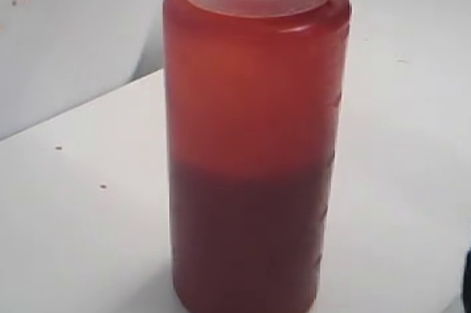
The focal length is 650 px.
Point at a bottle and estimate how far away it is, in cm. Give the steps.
Location: (257, 20)
Endpoints: (166, 79), (342, 79)
Apparent size = 342 - 166 = 176 px
Physical size ≈ 6.4 cm
Depth = focal length × physical size / apparent size = 650 × 6.4 / 176 = 23.6 cm
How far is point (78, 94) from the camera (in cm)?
44.4
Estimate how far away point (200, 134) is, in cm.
23.8
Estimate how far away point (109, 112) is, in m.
0.443
